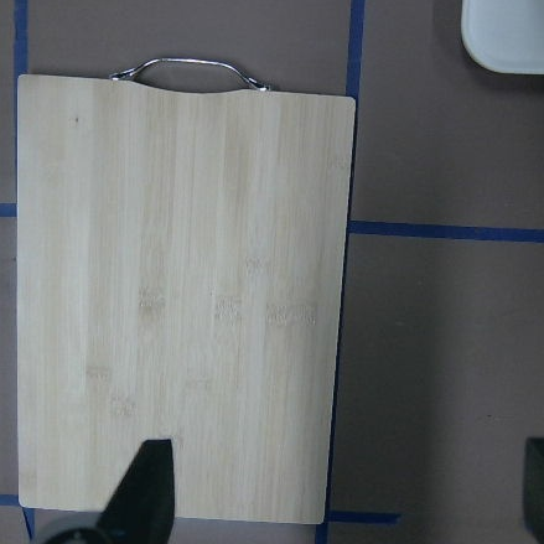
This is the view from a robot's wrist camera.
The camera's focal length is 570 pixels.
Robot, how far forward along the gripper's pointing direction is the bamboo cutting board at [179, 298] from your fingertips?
about 10.7 in
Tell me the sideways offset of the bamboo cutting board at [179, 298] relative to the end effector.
left: 4.1 in
